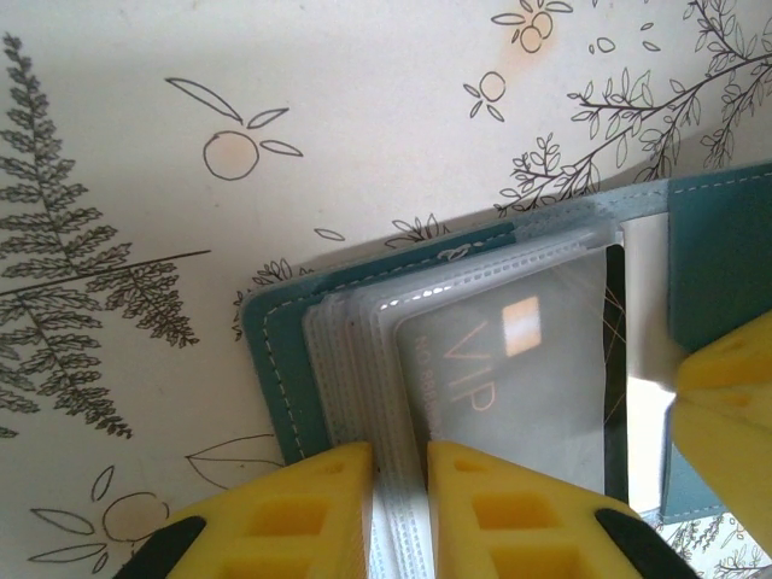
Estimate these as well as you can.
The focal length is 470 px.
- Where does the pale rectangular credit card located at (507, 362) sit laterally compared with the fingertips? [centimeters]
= right 2.2
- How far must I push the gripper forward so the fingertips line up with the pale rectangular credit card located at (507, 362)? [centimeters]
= 1.0
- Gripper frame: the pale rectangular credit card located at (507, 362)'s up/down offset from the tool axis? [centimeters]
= up 1.7
